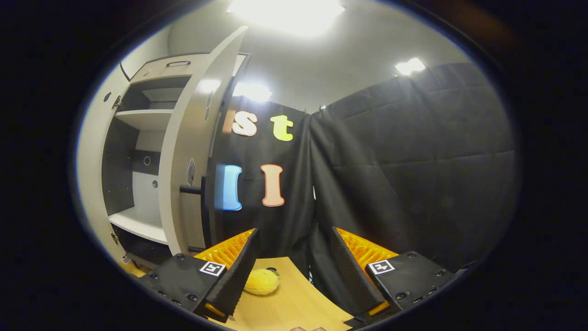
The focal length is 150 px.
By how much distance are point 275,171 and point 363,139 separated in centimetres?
59.8

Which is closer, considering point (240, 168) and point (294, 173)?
point (240, 168)

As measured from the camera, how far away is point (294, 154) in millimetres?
1088

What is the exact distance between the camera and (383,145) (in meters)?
0.649

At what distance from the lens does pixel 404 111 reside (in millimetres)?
533

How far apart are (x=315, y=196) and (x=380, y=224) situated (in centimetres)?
51.9

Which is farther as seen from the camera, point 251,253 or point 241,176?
point 241,176

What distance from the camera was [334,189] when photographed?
3.013ft

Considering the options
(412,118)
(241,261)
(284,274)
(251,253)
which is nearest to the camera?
(241,261)

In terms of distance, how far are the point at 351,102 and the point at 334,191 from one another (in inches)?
27.13

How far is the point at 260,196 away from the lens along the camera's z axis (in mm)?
869

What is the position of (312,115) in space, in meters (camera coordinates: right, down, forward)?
(0.158, -0.549, 1.225)

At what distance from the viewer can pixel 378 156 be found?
673 millimetres

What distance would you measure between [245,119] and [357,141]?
74.6 cm

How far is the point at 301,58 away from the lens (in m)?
1.315

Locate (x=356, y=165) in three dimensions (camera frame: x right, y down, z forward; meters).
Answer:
(0.353, -0.023, 0.790)

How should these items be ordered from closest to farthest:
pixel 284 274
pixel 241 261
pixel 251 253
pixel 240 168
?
pixel 241 261 → pixel 251 253 → pixel 284 274 → pixel 240 168

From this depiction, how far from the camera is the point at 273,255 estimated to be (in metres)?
0.855

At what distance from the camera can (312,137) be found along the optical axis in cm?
115.8

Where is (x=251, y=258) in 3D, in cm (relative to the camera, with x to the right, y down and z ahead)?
(-3.9, 9.2, 10.5)

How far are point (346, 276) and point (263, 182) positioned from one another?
0.855 meters

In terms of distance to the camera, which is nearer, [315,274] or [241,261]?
[241,261]

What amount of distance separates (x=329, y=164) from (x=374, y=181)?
368 mm
